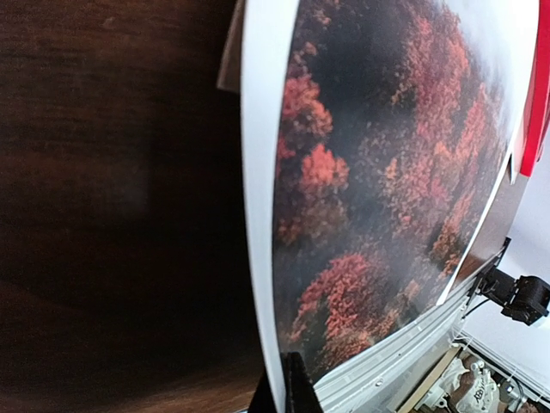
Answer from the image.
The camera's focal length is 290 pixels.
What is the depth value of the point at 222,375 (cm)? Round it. 10
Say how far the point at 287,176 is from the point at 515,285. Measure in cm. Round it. 59
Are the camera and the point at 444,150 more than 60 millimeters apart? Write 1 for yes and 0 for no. 1
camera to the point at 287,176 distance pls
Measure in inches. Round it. 3
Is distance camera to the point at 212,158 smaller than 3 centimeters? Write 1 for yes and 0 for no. 0
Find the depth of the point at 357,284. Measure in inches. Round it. 5
